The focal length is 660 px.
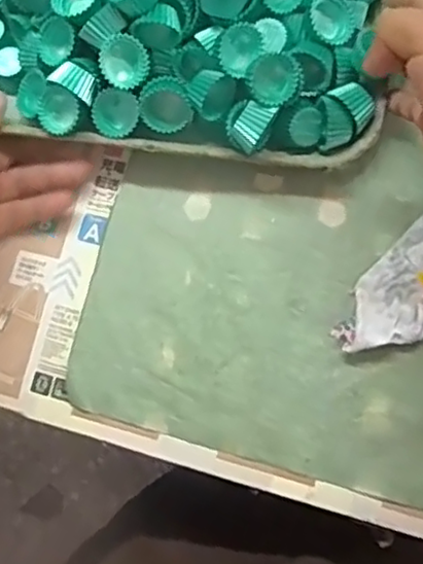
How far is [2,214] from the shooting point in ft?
1.47

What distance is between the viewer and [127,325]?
433 mm

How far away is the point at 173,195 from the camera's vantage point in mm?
447

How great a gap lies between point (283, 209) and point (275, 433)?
0.456ft

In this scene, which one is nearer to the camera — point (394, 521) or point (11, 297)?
point (394, 521)

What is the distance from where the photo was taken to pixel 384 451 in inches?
15.97

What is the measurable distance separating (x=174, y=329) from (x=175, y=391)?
0.123 ft

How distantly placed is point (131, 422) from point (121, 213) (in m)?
0.14

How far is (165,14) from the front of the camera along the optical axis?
15.78 inches

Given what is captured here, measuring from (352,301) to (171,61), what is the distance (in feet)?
0.63

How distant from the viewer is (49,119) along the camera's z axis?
1.401 feet

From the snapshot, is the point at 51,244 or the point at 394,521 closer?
the point at 394,521

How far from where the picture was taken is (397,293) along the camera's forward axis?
412 millimetres

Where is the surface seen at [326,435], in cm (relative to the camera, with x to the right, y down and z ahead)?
(6.7, 8.8, 40.9)

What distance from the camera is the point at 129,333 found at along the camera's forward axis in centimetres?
43.3

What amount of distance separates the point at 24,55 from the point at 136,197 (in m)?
0.13

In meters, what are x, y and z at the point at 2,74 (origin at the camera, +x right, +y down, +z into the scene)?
(-0.149, -0.148, 0.450)

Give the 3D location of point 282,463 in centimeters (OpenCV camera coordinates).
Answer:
(4.1, 10.4, 40.8)

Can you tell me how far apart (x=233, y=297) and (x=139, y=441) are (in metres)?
0.10

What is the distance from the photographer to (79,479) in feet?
3.84

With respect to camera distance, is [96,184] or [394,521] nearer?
[394,521]
